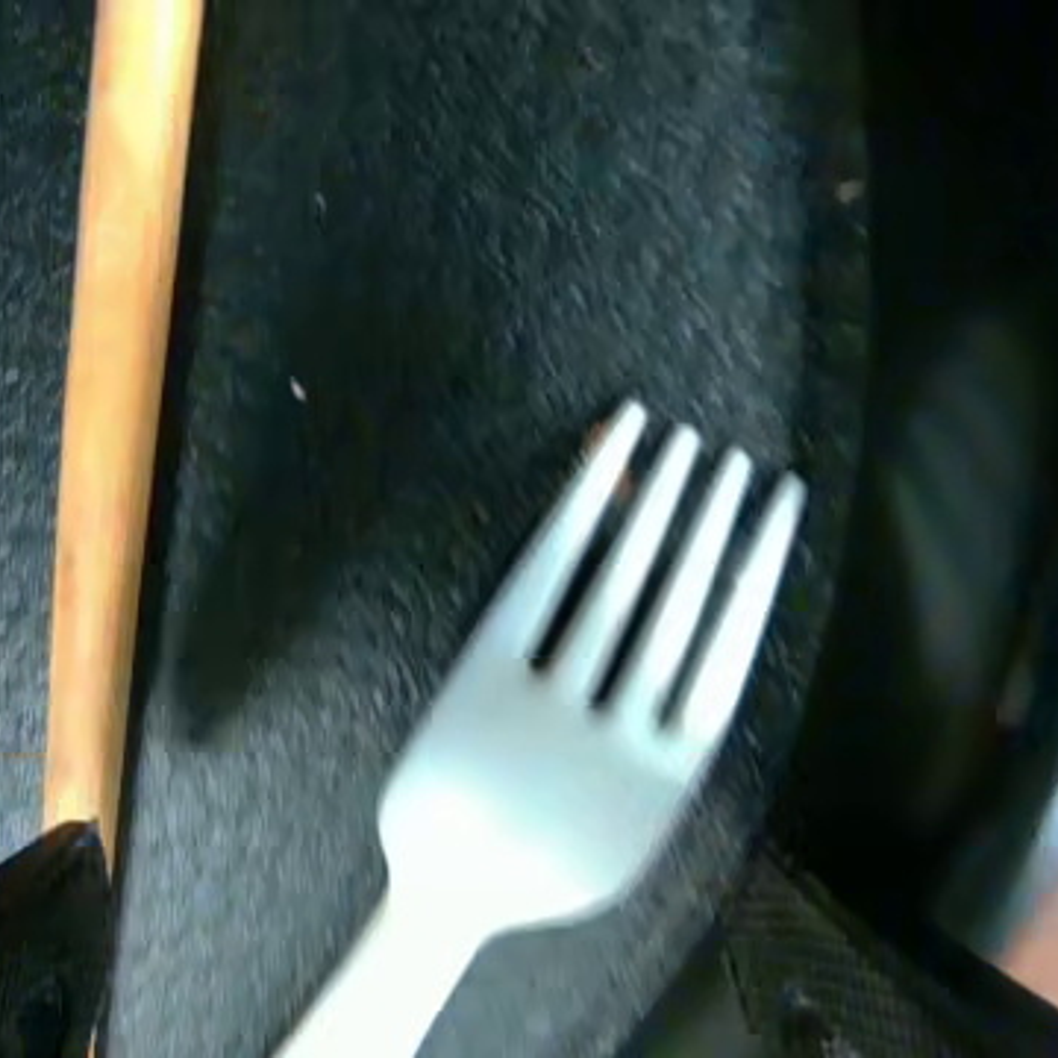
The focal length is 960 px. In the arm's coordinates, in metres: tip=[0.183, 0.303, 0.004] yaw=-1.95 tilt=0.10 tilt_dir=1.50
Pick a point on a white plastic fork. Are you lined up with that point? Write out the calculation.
White plastic fork: pixel (592, 662)
Spot straight below the gripper: (424, 859)
Error right in the image: about 0.015 m
Error up in the image: about 0.021 m
Image right, in the arm's axes = (cos(yaw), sin(yaw)) = (cos(-1.95), sin(-1.95)) = (-0.370, -0.929)
Image up, in the arm's axes = (-sin(yaw), cos(yaw)) = (0.929, -0.370)
Move = error right * image right + error up * image up = 0.015 * (-0.370, -0.929) + 0.021 * (0.929, -0.370) = (0.014, -0.022) m
New position = tip + move = (0.183, 0.303) + (0.014, -0.022) = (0.197, 0.281) m
Distance to move = sqrt(0.014^2 + (-0.022)^2) = 0.026 m
Lined up (within 0.02 m)? 0.026 >= 0.02, so no
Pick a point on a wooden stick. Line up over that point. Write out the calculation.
Wooden stick: pixel (119, 412)
Spot straight below the gripper: (424, 859)
Error right in the image: about -0.029 m
Error up in the image: about 0.045 m
Image right, in the arm's axes = (cos(yaw), sin(yaw)) = (cos(-1.95), sin(-1.95)) = (-0.370, -0.929)
Image up, in the arm's axes = (-sin(yaw), cos(yaw)) = (0.929, -0.370)
Move = error right * image right + error up * image up = -0.029 * (-0.370, -0.929) + 0.045 * (0.929, -0.370) = (0.053, 0.010) m
New position = tip + move = (0.183, 0.303) + (0.053, 0.010) = (0.236, 0.313) m
Distance to move = sqrt(0.053^2 + 0.010^2) = 0.054 m
Lined up to begin with (within 0.02 m)? 0.054 >= 0.02, so no
